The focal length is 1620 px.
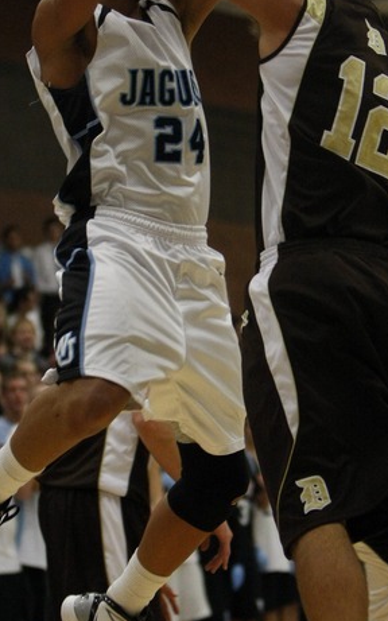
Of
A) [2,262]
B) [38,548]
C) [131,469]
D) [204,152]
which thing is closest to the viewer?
[204,152]

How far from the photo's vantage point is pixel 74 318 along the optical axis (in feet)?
14.7

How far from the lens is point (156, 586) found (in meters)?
4.86

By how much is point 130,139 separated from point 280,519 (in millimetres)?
1296

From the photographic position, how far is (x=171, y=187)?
4.78 metres

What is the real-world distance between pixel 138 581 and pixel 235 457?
47 cm

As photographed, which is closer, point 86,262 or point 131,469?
point 86,262

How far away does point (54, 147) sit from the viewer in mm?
18421

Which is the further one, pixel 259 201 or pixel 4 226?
pixel 4 226

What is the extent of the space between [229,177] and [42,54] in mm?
15668

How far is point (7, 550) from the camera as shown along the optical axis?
9.60m

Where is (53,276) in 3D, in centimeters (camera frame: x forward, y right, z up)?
(1559, -135, 32)

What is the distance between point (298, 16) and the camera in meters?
4.22

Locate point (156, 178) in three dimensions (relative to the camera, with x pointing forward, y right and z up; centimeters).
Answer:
(477, -11, 39)

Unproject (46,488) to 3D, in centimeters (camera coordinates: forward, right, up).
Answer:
(594, -54, -65)

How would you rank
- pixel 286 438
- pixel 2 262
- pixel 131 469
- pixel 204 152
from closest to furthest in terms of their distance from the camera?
pixel 286 438 → pixel 204 152 → pixel 131 469 → pixel 2 262

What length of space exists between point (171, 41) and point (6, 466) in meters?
1.37

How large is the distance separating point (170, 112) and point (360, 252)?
0.92 metres

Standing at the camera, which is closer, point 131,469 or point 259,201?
point 259,201

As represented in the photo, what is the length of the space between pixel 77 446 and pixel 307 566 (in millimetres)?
2096

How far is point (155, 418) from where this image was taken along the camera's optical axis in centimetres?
479

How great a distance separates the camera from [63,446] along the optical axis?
4.52 metres

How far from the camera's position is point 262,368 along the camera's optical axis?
4.17 meters
